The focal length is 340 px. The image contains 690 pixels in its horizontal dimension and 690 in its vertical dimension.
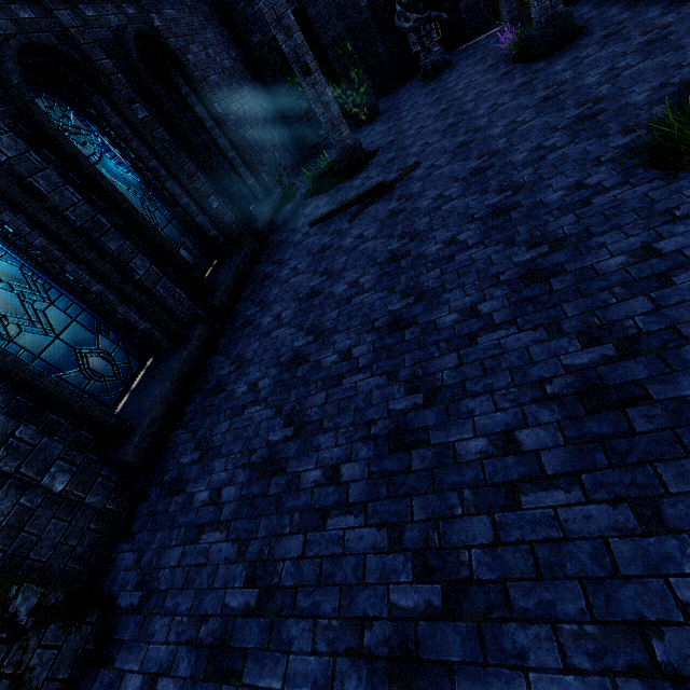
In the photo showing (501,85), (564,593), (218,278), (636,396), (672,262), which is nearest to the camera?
(564,593)

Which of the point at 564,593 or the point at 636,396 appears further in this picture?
the point at 636,396

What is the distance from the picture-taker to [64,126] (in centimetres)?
557

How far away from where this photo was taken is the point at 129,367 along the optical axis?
208 inches

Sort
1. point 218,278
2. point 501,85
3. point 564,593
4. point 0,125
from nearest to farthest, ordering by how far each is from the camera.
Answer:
point 564,593 < point 0,125 < point 218,278 < point 501,85

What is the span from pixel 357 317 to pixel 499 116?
17.4ft

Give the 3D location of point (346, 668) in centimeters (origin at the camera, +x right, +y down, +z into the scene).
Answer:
(1, 200, 212)

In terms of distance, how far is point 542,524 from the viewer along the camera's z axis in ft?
6.88

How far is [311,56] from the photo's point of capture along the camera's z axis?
8055 mm

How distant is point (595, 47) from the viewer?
645 cm

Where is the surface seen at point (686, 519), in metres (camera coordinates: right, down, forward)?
(1.78, 0.91, 1.80)

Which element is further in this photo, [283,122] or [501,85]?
[283,122]

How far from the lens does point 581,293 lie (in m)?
3.04

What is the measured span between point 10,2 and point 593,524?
9.19m

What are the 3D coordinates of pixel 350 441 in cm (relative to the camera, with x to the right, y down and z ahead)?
(6, 92, 328)

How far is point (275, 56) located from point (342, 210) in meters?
8.29

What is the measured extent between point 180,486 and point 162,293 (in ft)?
10.3

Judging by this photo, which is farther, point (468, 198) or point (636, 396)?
point (468, 198)

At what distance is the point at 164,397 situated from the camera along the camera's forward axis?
15.7ft

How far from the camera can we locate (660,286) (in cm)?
271

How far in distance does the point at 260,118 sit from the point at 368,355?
35.8ft

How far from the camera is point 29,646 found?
113 inches

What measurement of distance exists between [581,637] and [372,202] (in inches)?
273
